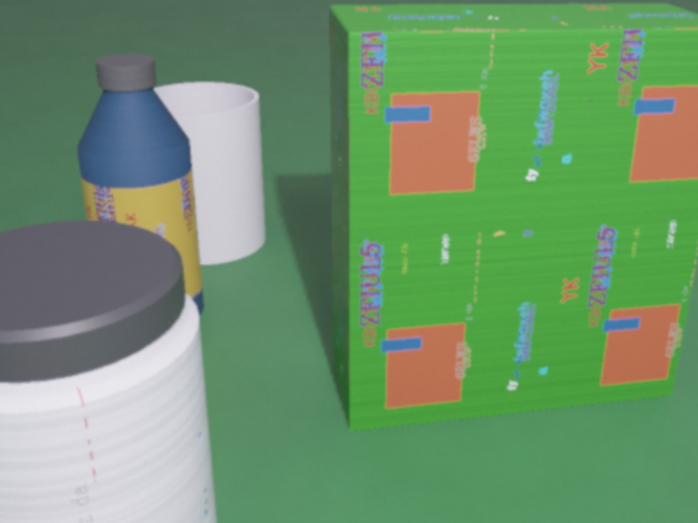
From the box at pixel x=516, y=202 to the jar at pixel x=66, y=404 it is twenty-two centimetres.
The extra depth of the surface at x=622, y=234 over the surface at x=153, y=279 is sixteen centimetres.
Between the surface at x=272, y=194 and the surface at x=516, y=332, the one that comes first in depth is the surface at x=516, y=332.
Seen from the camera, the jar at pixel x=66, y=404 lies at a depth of twenty-one centimetres.
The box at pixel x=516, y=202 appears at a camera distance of thirty-seven centimetres.
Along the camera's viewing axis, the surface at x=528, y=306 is thirty-nine centimetres out.
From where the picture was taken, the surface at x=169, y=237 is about forty-seven centimetres away.
